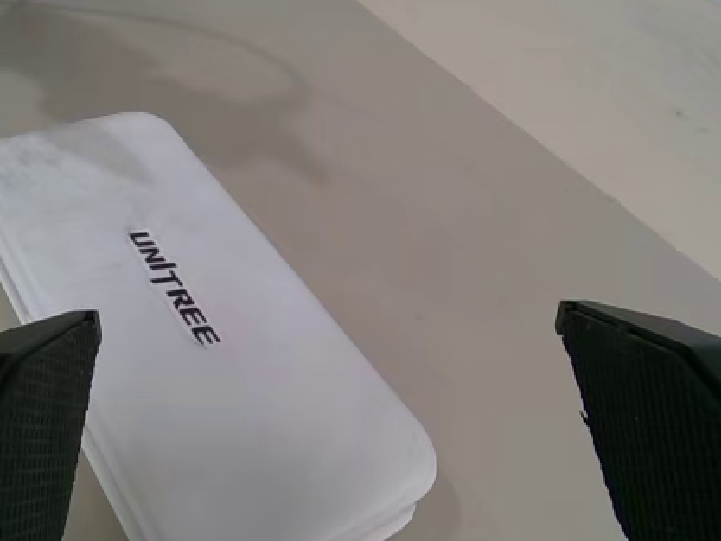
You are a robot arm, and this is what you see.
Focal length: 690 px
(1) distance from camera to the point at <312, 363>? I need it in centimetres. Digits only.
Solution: 22.6
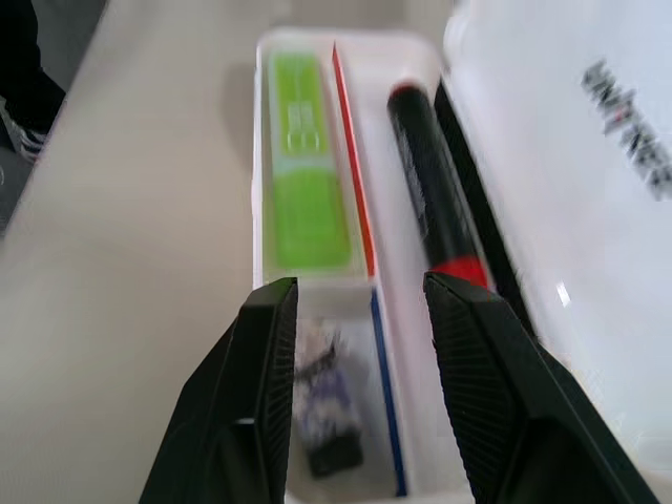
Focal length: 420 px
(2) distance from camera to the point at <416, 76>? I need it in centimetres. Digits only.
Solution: 22.0
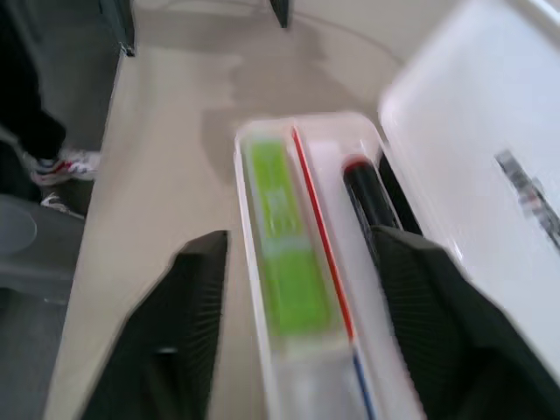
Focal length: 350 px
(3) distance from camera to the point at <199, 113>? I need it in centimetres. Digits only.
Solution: 25.6
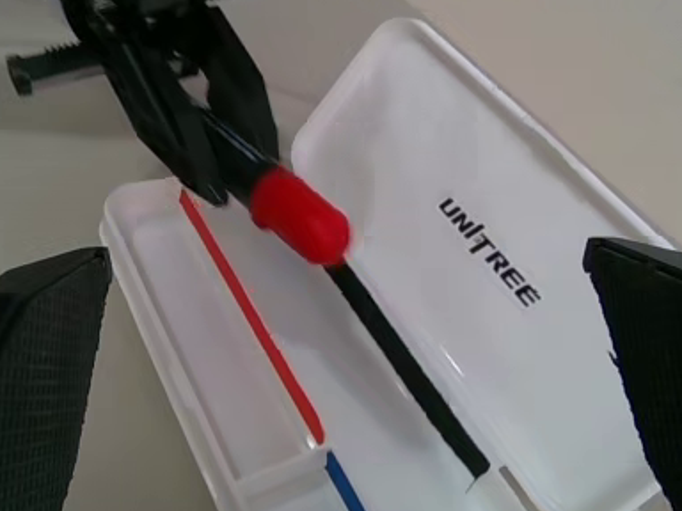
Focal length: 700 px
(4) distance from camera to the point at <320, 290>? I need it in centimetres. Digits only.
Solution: 30.7
